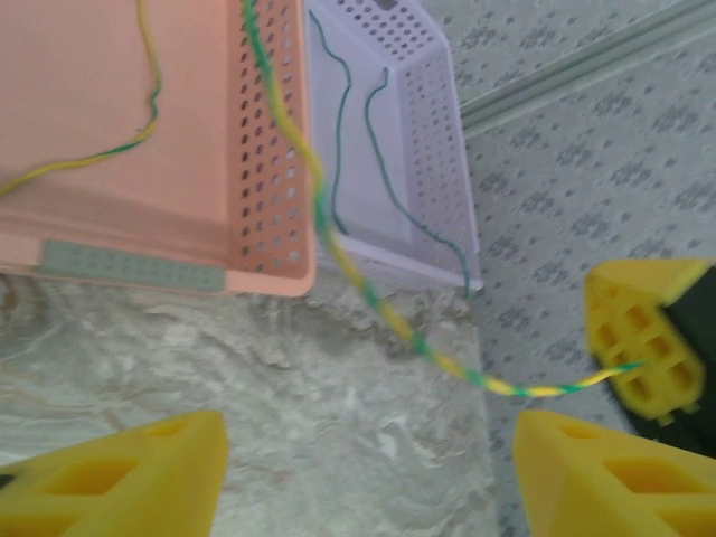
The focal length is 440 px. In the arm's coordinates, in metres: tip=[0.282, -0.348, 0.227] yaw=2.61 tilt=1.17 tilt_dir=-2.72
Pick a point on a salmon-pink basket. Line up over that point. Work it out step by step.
Salmon-pink basket: pixel (199, 209)
Where the gripper would land: (24, 445)
Gap right in the image: about 0.063 m
Gap up in the image: about 0.158 m
Image right, in the arm's axes = (cos(yaw), sin(yaw)) = (cos(2.61), sin(2.61)) = (-0.862, 0.507)
Image up, in the arm's axes = (-sin(yaw), cos(yaw)) = (-0.507, -0.862)
Move = gap right * image right + gap up * image up = 0.063 * (-0.862, 0.507) + 0.158 * (-0.507, -0.862) = (-0.134, -0.104) m
New position = tip + move = (0.282, -0.348) + (-0.134, -0.104) = (0.148, -0.452) m
Length of the move = sqrt((-0.134)^2 + (-0.104)^2) = 0.170 m
Already lined up (within 0.02 m)? 0.170 >= 0.02, so no
